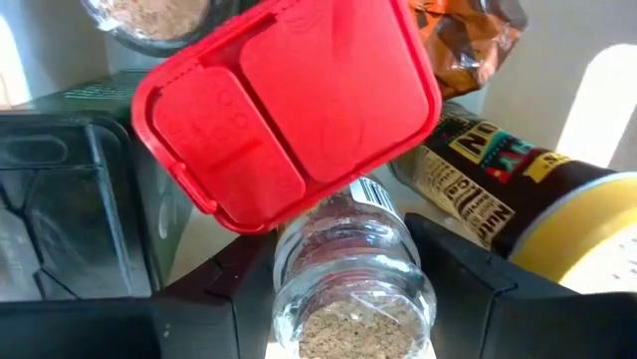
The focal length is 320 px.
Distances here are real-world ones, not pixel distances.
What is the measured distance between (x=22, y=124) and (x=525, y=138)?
8.65 inches

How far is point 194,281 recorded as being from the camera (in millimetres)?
64

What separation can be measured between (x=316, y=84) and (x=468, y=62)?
8.1 cm

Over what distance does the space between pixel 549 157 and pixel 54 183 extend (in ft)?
0.45

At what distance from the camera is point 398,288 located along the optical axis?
0.07 meters

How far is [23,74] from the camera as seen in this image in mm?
132

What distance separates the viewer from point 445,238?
0.08 meters

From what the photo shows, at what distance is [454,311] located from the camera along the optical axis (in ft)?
0.24

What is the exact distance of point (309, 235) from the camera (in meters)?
0.08

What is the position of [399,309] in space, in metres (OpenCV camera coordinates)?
(0.017, 0.027, 0.066)

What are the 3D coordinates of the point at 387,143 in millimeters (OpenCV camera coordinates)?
(16, -7, 72)

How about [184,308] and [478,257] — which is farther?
[478,257]

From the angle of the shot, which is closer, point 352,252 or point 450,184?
point 352,252

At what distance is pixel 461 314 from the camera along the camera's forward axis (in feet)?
0.23

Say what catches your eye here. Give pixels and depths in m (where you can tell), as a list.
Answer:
- yellow lid (581, 231): 0.077 m
- glass spice jar (342, 248)
- red flip lid (289, 110): 0.067 m

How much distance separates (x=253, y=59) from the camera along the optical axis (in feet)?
0.20

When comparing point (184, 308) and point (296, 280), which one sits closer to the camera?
point (184, 308)

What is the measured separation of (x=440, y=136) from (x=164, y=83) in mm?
111
